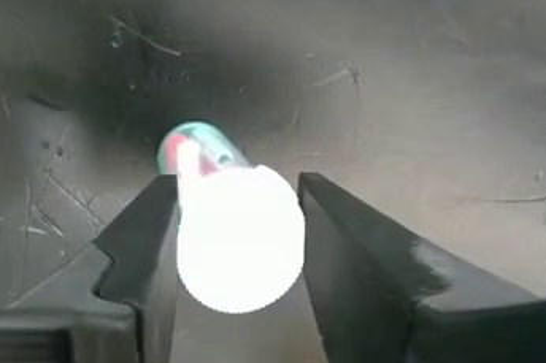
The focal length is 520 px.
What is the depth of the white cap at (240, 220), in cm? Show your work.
Real span ≈ 2.9 cm
Edges: (240, 166), (242, 312)
Span in pixels = √((242 − 240)² + (312 − 166)²) = 146 px
Distance from the camera = focal length × real span / span in pixels = 520 × 2.9 / 146 = 10.3 cm
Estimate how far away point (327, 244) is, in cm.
8.5
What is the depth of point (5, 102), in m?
0.150
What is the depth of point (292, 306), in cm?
17.3
